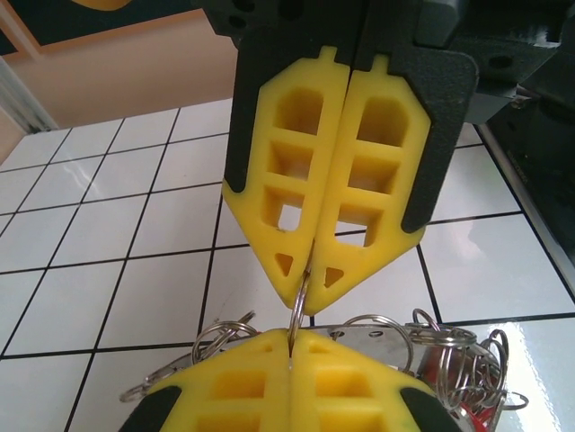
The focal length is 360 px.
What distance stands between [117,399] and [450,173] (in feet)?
1.233

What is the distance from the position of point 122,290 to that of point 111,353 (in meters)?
0.065

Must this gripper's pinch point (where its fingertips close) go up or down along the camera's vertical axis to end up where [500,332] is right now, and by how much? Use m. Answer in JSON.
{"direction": "down", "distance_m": 0.049}

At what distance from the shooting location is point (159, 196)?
0.442 m

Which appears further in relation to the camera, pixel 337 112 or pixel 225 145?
pixel 225 145

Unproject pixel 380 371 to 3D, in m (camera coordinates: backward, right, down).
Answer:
(-0.070, 0.019, 0.030)

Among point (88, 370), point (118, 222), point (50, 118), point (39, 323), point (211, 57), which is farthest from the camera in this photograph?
point (50, 118)

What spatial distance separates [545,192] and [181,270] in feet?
1.167

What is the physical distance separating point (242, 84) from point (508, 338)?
10.75 inches

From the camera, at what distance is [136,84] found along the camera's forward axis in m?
0.630

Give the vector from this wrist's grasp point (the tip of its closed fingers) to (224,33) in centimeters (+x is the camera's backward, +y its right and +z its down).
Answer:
(-2.6, -2.2, -9.7)

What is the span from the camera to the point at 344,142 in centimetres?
8.2

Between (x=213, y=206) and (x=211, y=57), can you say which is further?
(x=211, y=57)

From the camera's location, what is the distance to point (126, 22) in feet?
1.831

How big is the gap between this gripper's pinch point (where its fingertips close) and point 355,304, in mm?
216

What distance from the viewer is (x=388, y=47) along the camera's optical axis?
7.5 centimetres

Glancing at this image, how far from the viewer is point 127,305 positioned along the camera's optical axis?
0.346 m

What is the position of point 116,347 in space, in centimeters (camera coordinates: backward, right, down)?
(-31.8, -15.3, 11.7)

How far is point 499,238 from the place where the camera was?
311 millimetres

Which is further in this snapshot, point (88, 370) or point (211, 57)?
point (211, 57)

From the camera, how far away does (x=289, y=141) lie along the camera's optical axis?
0.084 meters

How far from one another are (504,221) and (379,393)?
0.316m

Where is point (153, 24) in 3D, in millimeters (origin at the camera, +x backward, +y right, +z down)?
(-559, -211, -306)

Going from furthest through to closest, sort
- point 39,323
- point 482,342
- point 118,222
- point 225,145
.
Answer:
1. point 225,145
2. point 118,222
3. point 39,323
4. point 482,342

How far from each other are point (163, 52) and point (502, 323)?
1.986ft

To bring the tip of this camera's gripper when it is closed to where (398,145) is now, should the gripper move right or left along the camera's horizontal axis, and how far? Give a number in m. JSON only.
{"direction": "right", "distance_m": 0.025}

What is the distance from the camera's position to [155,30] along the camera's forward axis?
56.4cm
